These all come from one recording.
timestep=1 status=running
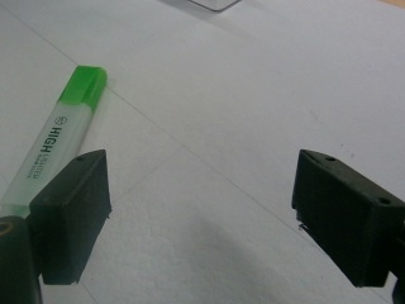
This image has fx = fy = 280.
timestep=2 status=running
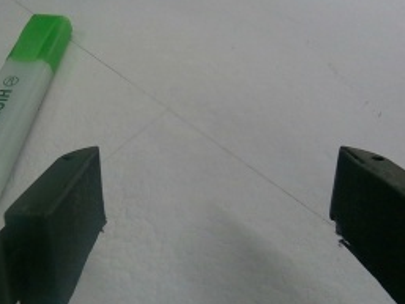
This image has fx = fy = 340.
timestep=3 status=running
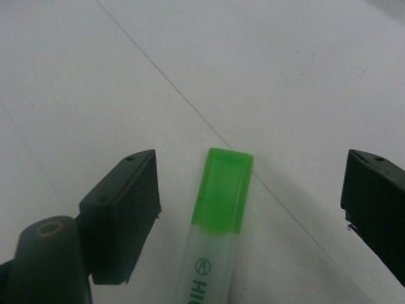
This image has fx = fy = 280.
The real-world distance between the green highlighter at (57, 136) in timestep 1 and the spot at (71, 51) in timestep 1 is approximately 11.0 cm.
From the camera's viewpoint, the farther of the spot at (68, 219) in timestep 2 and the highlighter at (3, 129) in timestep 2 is the highlighter at (3, 129) in timestep 2.
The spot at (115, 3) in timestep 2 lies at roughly 22.5 cm from the camera.
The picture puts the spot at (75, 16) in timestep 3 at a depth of 20.0 cm.
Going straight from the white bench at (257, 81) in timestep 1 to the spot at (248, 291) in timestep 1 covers 15.3 cm.
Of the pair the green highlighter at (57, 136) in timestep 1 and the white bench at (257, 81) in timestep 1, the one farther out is the white bench.
